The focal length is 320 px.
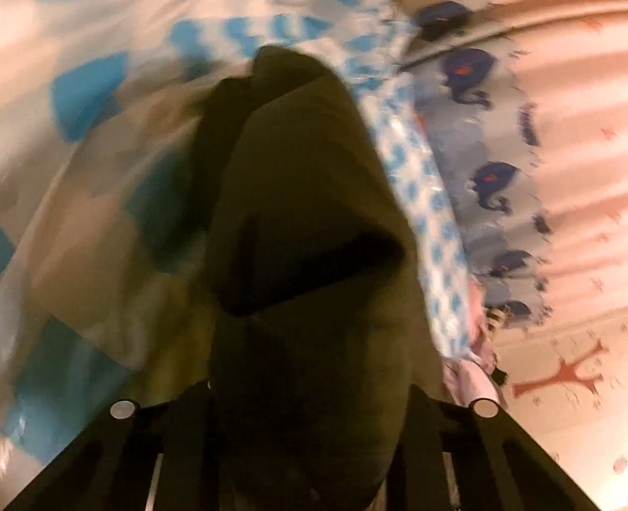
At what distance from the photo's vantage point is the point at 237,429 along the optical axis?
0.237 feet

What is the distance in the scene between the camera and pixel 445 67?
2.891ft

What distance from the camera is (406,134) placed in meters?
0.817

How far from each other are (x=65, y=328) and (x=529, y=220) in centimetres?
149.1

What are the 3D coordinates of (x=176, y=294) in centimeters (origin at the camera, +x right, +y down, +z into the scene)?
(-6.4, 1.9, 14.1)

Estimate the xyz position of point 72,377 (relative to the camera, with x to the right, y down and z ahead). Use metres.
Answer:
(-0.087, 0.046, 0.087)

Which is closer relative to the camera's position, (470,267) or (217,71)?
(217,71)

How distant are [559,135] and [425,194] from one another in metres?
0.678

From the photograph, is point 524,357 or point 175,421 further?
point 524,357

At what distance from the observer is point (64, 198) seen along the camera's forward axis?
0.100m

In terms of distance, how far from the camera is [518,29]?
0.707 m

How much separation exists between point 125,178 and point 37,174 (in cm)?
4.6

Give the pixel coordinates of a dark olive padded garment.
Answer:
(302,239)

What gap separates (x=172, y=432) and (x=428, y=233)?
94.1 centimetres

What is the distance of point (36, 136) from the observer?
83mm

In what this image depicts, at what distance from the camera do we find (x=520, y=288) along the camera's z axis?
1.474m

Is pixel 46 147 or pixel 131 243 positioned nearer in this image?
pixel 46 147

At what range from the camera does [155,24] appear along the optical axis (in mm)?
133
